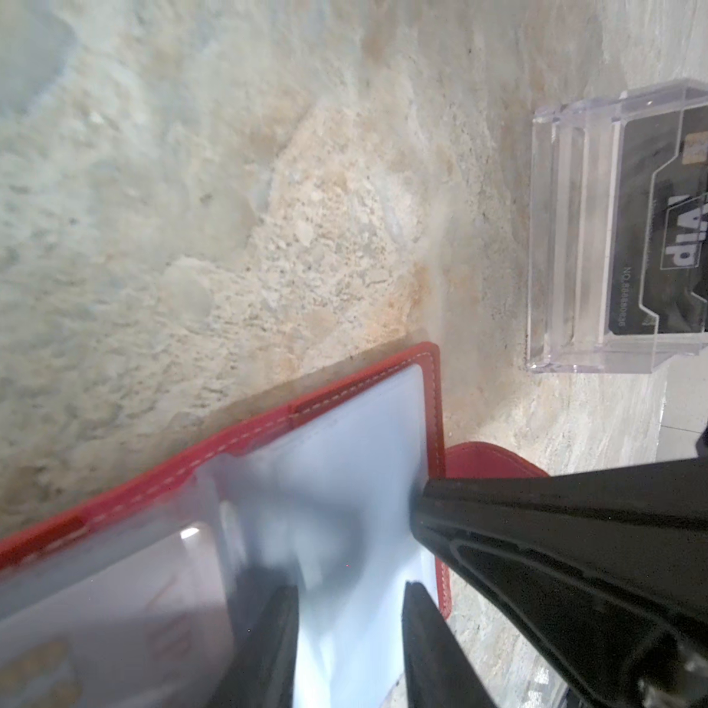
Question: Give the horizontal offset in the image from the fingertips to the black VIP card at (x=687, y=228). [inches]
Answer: Looks like 6.0 inches right.

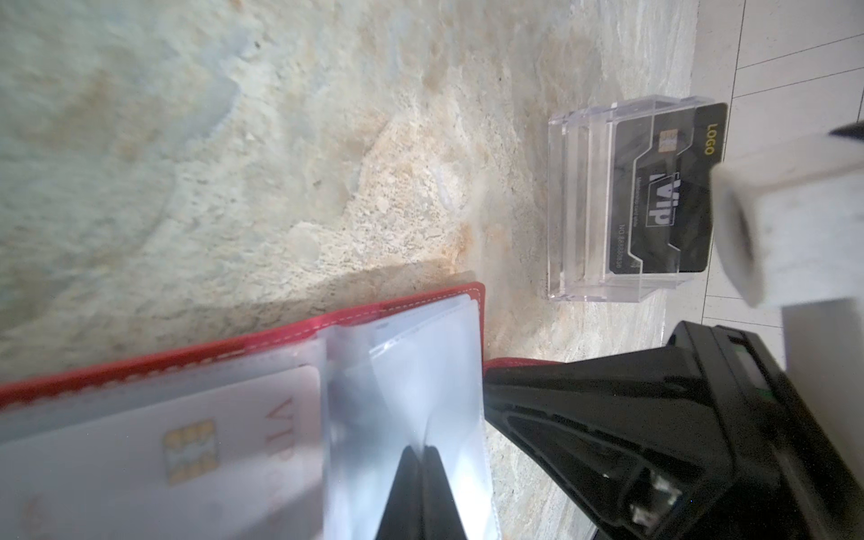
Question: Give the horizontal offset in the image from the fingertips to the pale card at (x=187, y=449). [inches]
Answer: Looks like 2.0 inches left.

